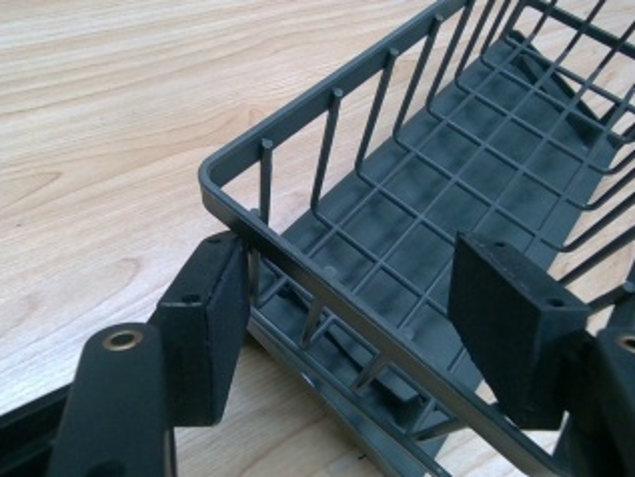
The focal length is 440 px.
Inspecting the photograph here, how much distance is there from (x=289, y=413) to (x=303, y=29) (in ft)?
0.800

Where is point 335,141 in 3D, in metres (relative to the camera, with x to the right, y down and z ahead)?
(0.010, -0.054, 0.241)

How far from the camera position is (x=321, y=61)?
277mm

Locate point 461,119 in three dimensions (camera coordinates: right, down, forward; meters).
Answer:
(0.074, -0.062, 0.225)

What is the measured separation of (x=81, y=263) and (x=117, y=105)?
97 mm

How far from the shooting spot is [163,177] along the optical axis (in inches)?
8.41

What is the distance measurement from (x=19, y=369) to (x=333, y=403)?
0.396 ft

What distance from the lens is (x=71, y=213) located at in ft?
0.643

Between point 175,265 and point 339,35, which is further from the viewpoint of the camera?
point 339,35

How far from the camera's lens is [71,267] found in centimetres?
18.3

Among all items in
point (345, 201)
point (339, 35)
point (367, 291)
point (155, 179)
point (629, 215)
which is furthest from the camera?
point (339, 35)

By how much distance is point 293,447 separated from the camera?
161 millimetres

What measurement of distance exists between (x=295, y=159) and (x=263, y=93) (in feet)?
0.173

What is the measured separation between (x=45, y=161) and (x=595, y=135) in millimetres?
288

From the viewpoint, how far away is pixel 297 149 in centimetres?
23.5

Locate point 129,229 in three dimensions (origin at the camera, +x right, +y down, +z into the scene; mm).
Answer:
(-86, -4, 196)

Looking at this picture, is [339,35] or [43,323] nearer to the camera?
[43,323]

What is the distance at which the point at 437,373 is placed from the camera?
7.1 centimetres

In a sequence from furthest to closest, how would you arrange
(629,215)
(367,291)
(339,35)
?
(339,35), (629,215), (367,291)

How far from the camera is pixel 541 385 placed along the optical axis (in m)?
0.069

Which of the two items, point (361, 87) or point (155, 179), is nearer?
point (155, 179)

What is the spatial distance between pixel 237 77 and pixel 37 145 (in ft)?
0.377

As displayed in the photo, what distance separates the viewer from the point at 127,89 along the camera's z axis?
9.49 inches
